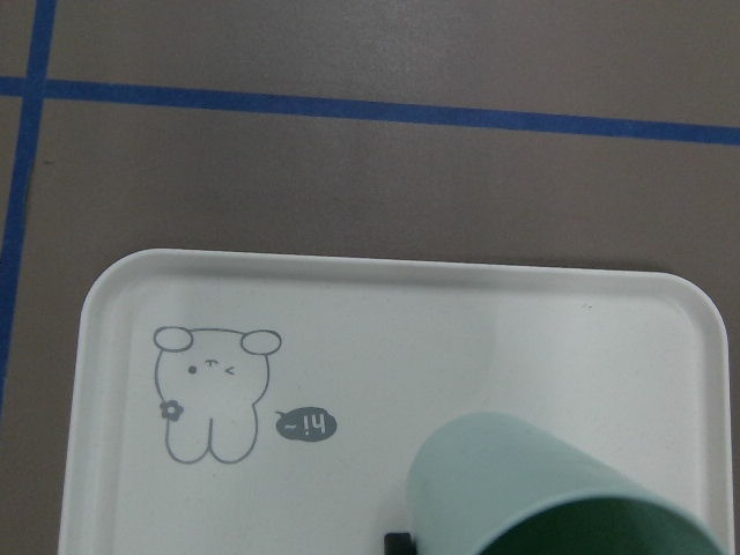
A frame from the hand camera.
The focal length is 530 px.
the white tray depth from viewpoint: 25.4 cm
